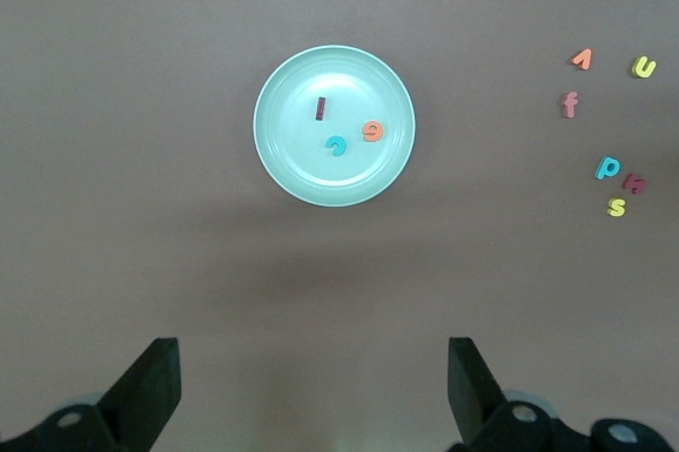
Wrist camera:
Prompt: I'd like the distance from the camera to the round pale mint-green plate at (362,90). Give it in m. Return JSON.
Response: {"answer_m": 0.569}

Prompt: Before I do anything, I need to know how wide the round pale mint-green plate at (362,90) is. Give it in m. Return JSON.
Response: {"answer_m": 0.197}

